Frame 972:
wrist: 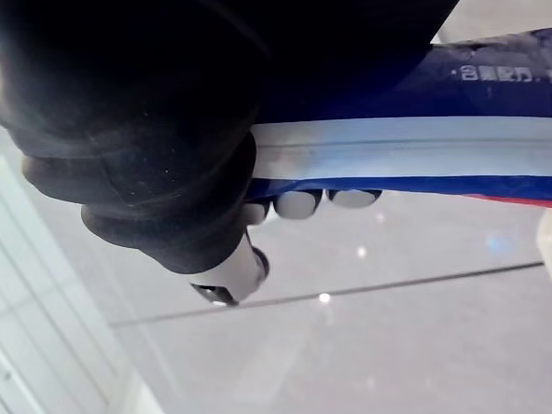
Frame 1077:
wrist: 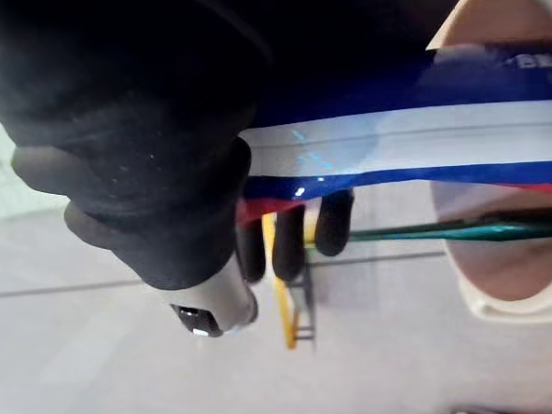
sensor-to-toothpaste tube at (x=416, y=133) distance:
101 millimetres
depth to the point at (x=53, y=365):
771 millimetres
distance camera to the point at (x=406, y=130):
101 millimetres
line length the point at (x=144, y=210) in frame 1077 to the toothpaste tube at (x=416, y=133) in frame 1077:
93 millimetres
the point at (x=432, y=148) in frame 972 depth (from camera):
90 millimetres
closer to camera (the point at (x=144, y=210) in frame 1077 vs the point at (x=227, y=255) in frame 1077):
The point at (x=144, y=210) in frame 1077
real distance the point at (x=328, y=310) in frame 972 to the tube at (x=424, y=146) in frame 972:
654 millimetres
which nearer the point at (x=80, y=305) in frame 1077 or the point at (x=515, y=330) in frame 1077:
The point at (x=515, y=330) in frame 1077
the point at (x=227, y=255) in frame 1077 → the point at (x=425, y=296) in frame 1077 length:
571 millimetres
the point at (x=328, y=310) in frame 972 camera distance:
679 millimetres
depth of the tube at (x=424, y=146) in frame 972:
90 millimetres
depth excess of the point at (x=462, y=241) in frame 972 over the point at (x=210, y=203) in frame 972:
408 millimetres
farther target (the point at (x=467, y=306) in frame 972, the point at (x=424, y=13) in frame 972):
The point at (x=467, y=306) in frame 972
